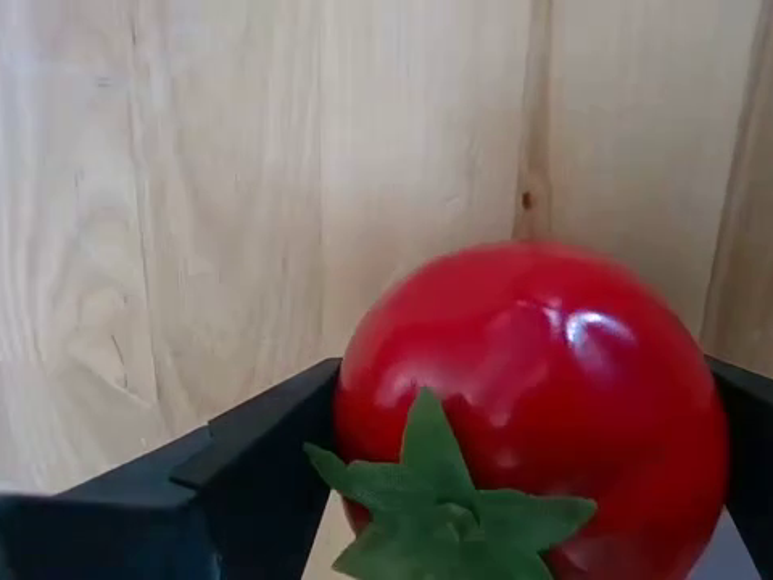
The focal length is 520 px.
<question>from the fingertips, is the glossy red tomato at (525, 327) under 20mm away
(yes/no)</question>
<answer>no</answer>
